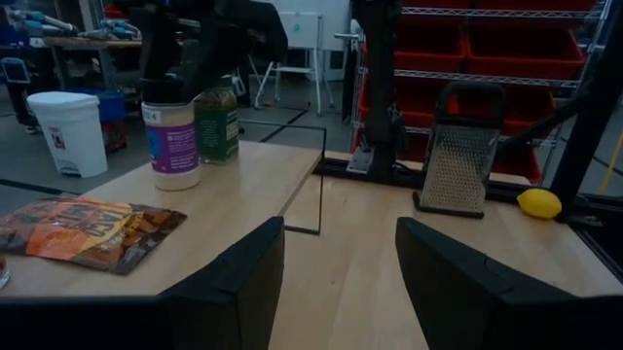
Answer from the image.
<question>how far sideways is the green-lidded jar at x=215, y=102 from the tool tip
Give it in centimeters.</question>
<answer>12.8 left</answer>
<question>Gripper frame: the green-lidded jar at x=215, y=102's up/down offset from the tool axis? Give it in centimeters.</question>
<answer>1.2 up</answer>
<question>Say the depth of the green-lidded jar at x=215, y=102. Give it in centimeters. Number only.</question>
<answer>37.6</answer>
